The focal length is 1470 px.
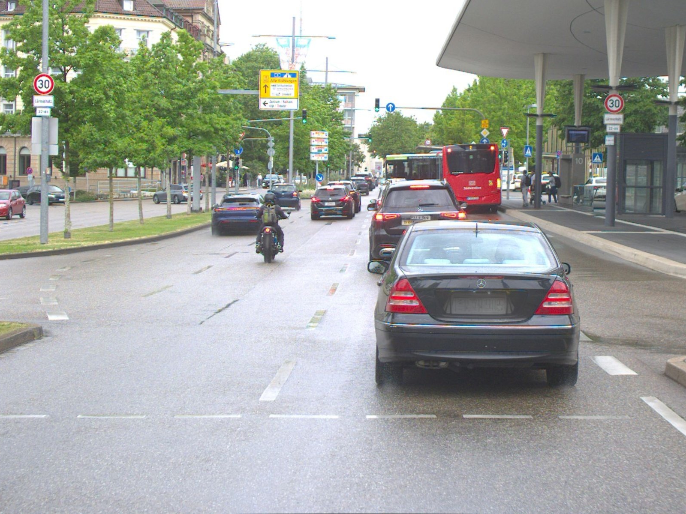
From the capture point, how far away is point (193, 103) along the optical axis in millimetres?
62423

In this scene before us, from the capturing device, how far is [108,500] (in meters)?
7.56

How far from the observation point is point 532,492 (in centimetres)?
782

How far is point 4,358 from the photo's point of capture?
14.2 metres

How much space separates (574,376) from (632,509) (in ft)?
13.7

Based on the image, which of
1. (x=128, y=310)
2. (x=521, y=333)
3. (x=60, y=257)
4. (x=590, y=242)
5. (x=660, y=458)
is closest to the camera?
(x=660, y=458)

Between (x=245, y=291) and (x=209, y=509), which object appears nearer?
(x=209, y=509)

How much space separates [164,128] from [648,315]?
3450 cm

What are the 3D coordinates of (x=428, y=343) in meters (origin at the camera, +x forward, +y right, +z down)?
(11.08, 0.65, 0.65)

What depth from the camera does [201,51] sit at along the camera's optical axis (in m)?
67.3

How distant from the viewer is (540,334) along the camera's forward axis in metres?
11.0

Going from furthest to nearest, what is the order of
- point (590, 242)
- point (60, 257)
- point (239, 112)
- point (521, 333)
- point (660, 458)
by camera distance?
point (239, 112) > point (590, 242) > point (60, 257) > point (521, 333) > point (660, 458)

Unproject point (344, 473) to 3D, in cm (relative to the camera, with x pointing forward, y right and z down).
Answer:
(841, 1, 123)

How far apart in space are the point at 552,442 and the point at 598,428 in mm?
842

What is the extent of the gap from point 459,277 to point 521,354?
737mm

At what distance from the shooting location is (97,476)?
827 cm

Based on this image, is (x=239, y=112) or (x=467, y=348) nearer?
(x=467, y=348)

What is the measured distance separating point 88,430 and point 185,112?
5322cm

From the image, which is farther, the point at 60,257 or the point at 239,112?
the point at 239,112

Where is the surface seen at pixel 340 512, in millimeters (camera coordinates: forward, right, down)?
(7333, -11, 1268)

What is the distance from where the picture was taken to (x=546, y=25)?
2229 inches

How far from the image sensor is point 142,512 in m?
7.35

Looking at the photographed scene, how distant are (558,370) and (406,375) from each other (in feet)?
4.09
